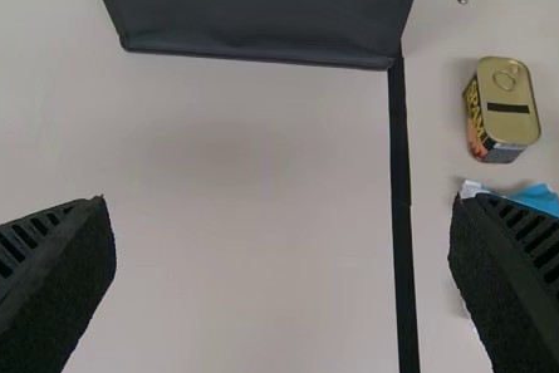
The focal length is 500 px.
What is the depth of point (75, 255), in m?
0.096
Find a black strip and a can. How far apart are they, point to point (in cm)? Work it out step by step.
Black strip: at (398, 131), depth ≈ 50.7 cm
Can: at (499, 96), depth ≈ 48.2 cm
Difference in the image plane ≈ 10.0 cm
Depth difference = 50.7 - 48.2 = 2.5 cm
Distance = sqrt(difference in the image plane^2 + depth difference^2) = sqrt(10.0^2 + 2.5^2) = 10.3 cm
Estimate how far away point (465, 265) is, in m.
0.105
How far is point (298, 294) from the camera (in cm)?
43.1
